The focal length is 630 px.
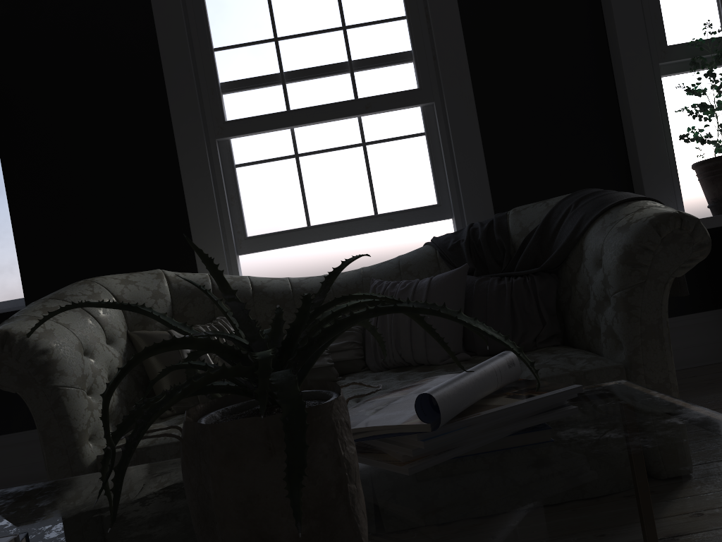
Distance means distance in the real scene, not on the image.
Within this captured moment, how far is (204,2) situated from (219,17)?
123 millimetres

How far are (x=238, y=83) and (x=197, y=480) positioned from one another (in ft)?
11.7

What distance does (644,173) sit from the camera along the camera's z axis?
151 inches

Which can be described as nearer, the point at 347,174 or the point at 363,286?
the point at 363,286

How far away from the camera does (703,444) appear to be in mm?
882

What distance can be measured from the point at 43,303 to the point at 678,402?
97.2 inches

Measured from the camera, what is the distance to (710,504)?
0.69m

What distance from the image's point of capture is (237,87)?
12.7 ft

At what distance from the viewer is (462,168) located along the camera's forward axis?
382 centimetres

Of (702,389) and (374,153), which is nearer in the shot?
(702,389)

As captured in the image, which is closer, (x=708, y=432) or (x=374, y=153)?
(x=708, y=432)

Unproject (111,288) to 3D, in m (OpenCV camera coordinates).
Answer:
(-1.18, 0.03, 2.96)

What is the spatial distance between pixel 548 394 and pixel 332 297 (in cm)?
232

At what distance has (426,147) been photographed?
12.9ft

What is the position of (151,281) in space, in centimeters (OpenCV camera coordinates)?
(-105, -1, 315)

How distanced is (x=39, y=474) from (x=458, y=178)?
317 cm

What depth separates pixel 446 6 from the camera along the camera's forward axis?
382 cm

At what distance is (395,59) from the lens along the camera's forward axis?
387cm

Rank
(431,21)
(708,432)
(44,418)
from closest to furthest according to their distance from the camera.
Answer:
(708,432) → (44,418) → (431,21)

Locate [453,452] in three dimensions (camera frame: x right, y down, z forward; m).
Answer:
(0.14, 0.25, 0.94)

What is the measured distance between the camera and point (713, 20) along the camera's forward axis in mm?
3895

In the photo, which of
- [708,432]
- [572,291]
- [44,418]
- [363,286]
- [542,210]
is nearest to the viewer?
[708,432]

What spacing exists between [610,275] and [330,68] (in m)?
2.28
